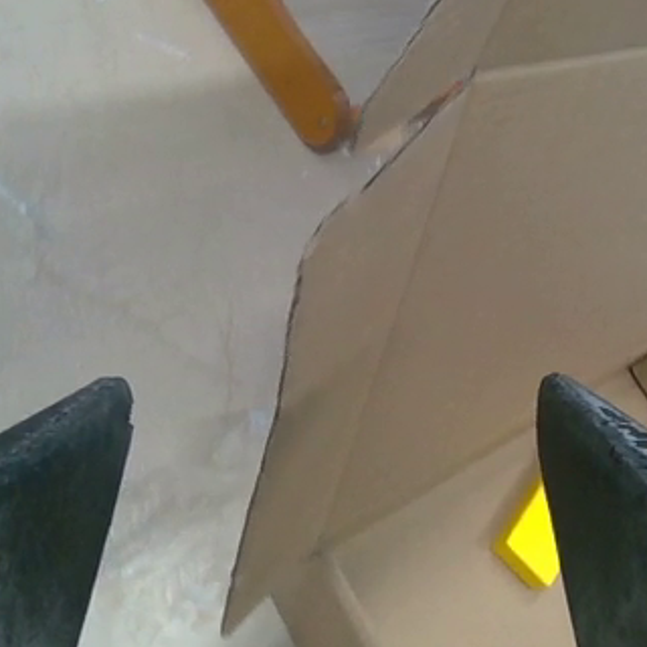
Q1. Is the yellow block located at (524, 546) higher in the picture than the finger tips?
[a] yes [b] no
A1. b

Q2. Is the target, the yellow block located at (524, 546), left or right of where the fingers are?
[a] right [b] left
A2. a

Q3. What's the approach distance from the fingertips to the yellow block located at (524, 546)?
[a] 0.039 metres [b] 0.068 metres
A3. b

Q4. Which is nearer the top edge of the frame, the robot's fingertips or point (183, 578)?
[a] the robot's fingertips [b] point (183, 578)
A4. a

